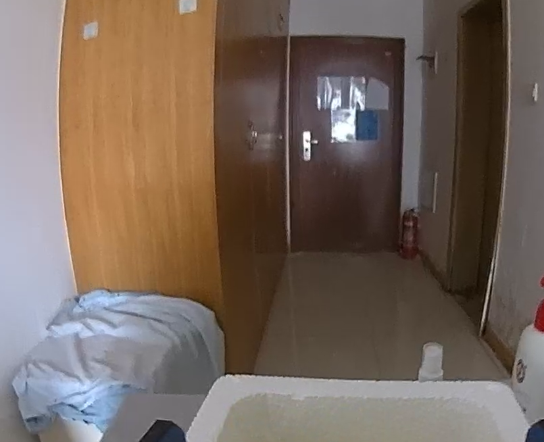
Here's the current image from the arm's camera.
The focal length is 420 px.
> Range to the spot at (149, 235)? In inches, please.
54.9 in
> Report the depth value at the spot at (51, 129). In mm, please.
1313 mm
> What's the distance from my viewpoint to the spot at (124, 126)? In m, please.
1.332 m
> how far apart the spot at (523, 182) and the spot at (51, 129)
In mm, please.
1962 mm
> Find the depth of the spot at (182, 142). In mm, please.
1322 mm
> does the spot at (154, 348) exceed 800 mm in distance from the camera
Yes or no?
yes
